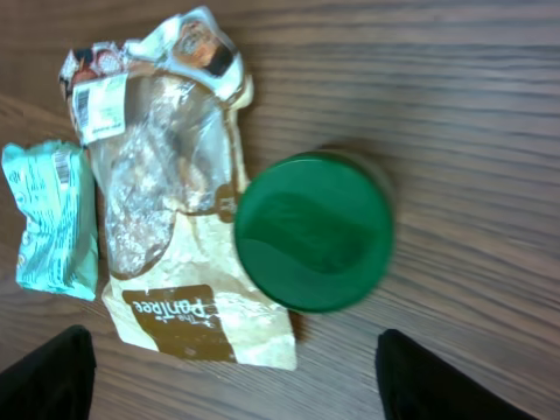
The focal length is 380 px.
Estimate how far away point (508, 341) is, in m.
0.207
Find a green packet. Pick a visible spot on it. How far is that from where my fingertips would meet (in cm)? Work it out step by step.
Where the fingertips would meet: pixel (243, 347), depth ≈ 9.5 cm
Green packet: pixel (46, 169), depth ≈ 28.3 cm
Ahead = object depth - fingertip depth = 28.3 - 9.5 = 18.8 cm
Right of the fingertips ≈ -14.9 cm
Down from the fingertips ≈ -6.4 cm
Straight-line distance = √(ahead² + right² + down²) = √(18.8² + (-14.9)² + (-6.4)²) = 24.8 cm
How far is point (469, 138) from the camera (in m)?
0.198
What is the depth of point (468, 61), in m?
0.192
